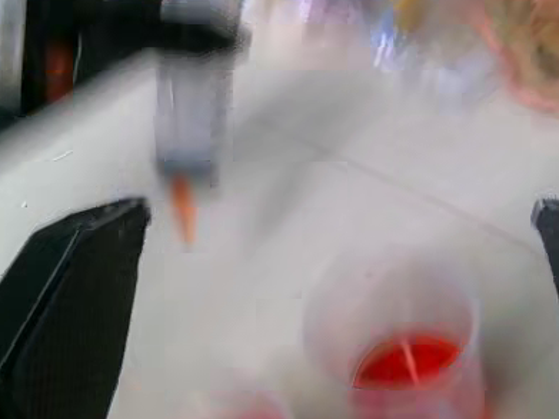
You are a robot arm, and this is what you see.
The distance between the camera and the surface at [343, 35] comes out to 57.9cm.
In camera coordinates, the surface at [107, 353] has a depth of 7.8cm.
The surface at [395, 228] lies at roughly 39.5cm from the camera.
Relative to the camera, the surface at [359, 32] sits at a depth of 56.7cm.
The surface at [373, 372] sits 29.6cm from the camera.
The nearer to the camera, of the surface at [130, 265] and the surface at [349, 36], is the surface at [130, 265].
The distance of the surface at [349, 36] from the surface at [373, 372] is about 38.5cm.
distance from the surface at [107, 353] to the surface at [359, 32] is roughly 53.8cm
